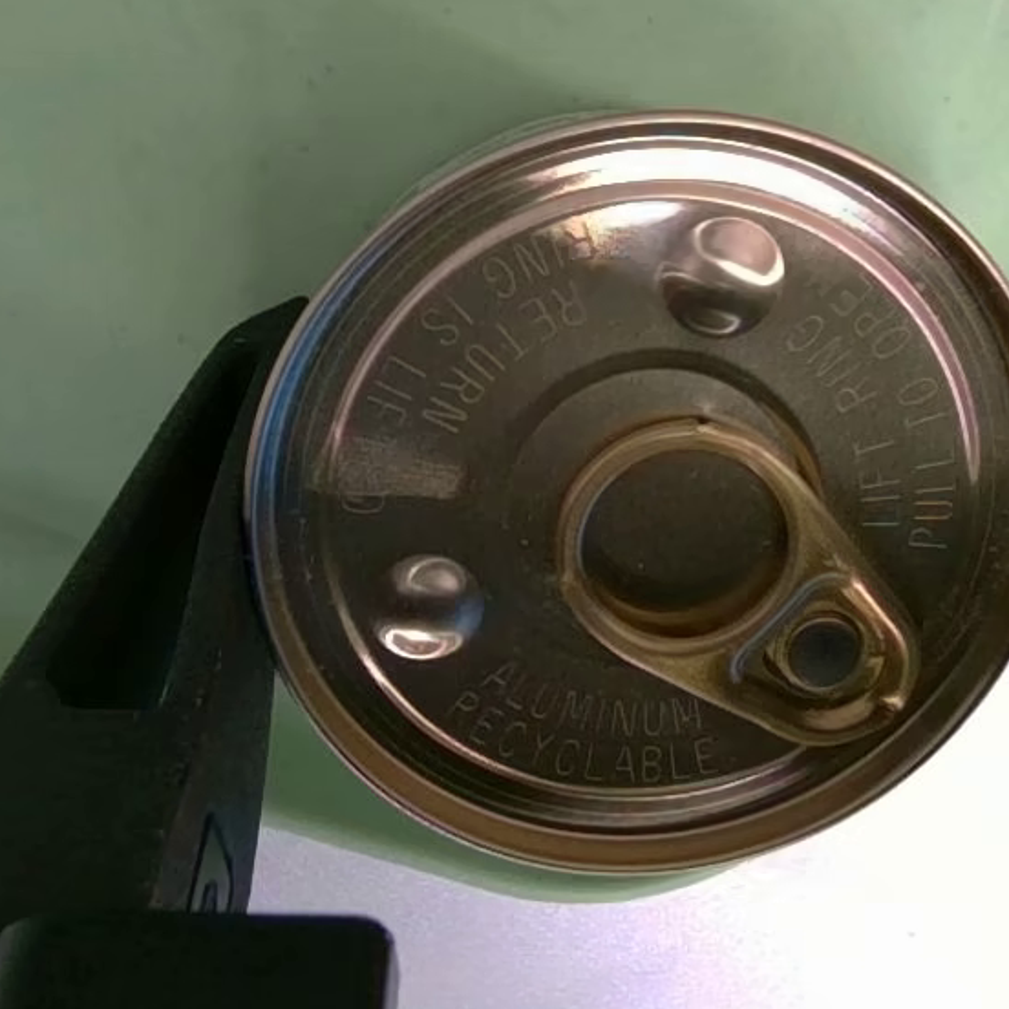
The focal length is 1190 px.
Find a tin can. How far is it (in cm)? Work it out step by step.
Pixel: (655, 461)
Opposite edges: (652, 114), (652, 870)
Size in the image = 870 - 114 = 756 px
Real size ≈ 6.2 cm
Depth = focal length · real size / size in the image = 1190 · 6.2 / 756 = 9.8 cm
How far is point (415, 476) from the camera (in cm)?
9.5
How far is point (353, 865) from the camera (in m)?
0.145
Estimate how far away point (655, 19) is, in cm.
11.3
